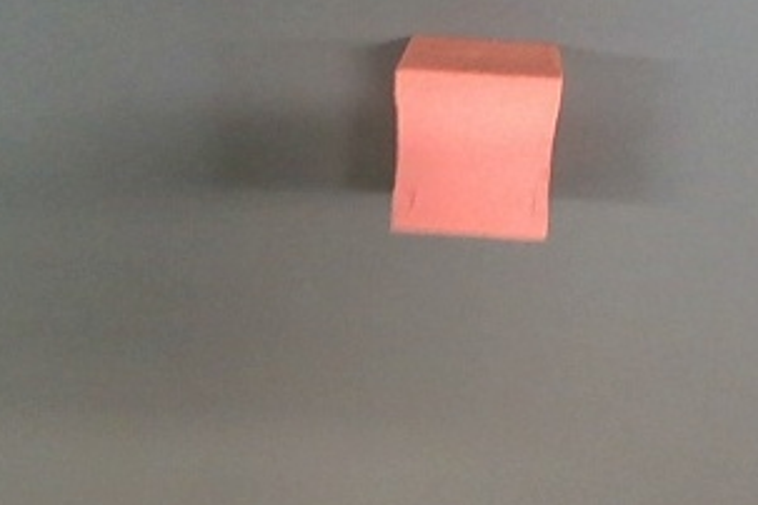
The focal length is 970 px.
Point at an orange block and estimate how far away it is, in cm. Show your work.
Position in the image: (479, 103)
Edges: (400, 133), (552, 143)
Apparent size = √((552 − 400)² + (143 − 133)²) = 152 px
True size ≈ 5.6 cm
Depth = focal length × true size / apparent size = 970 × 5.6 / 152 = 35.7 cm
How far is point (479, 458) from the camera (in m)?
0.484
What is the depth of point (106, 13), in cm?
40.3
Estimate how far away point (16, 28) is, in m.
0.407
